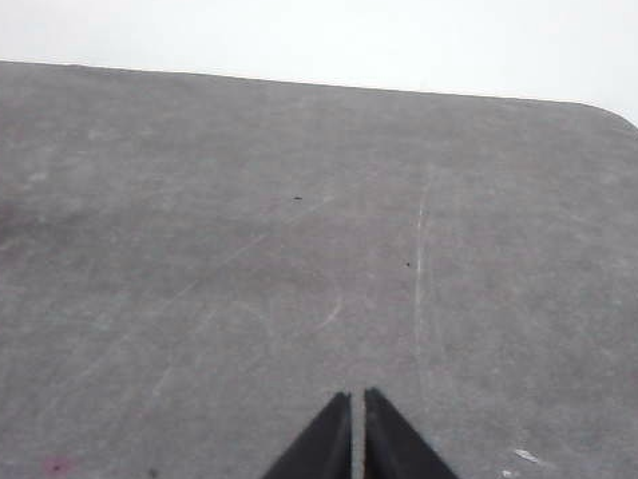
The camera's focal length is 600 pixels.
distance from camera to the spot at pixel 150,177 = 46.8 cm
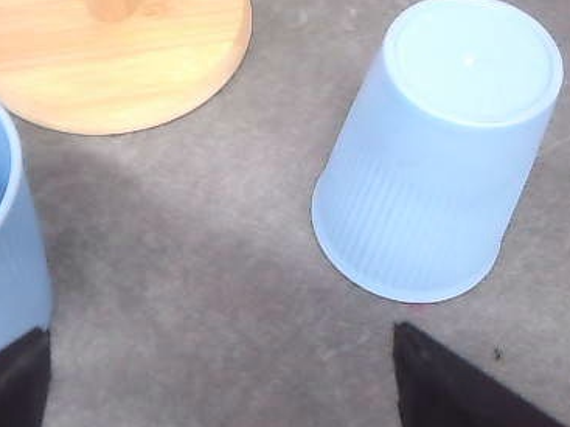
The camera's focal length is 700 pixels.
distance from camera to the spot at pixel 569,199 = 33.6 cm
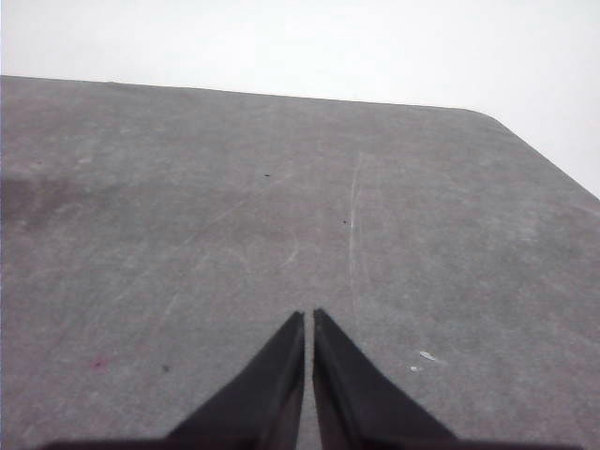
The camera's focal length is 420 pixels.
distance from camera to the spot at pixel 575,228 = 42.4 cm
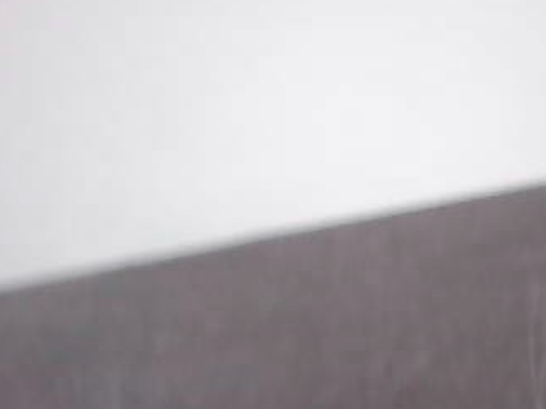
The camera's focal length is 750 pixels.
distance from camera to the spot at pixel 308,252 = 69.2 cm
